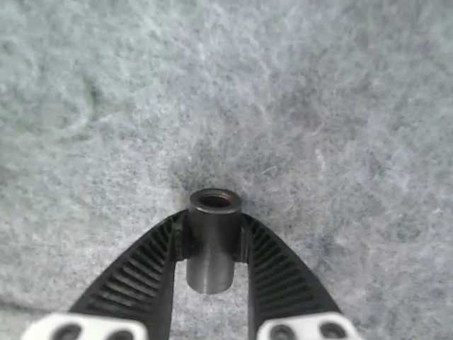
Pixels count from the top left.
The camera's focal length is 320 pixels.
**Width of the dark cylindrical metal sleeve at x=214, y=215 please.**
1.6 cm

